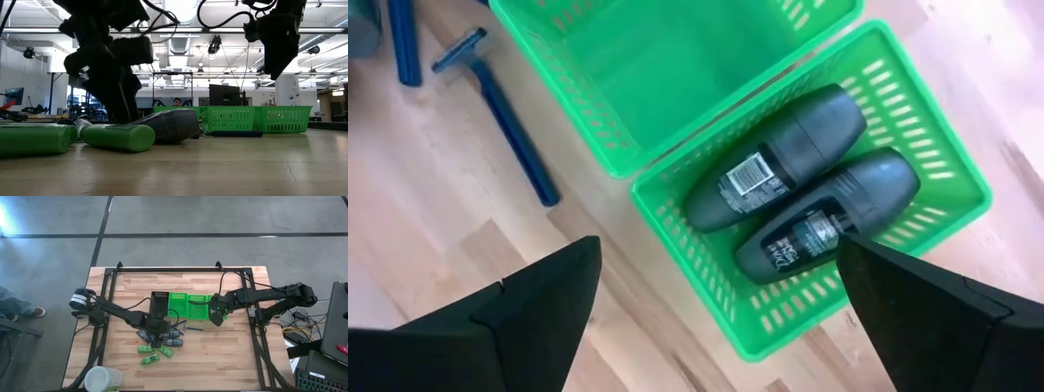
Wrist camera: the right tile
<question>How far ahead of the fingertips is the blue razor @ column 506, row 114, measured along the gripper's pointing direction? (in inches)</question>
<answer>About 5.1 in.</answer>
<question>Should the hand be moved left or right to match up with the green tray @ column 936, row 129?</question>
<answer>Right.</answer>
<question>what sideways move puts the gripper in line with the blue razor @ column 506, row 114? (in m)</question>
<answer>Left by 0.131 m.</answer>
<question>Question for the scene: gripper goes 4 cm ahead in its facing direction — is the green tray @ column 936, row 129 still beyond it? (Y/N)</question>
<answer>Y.</answer>
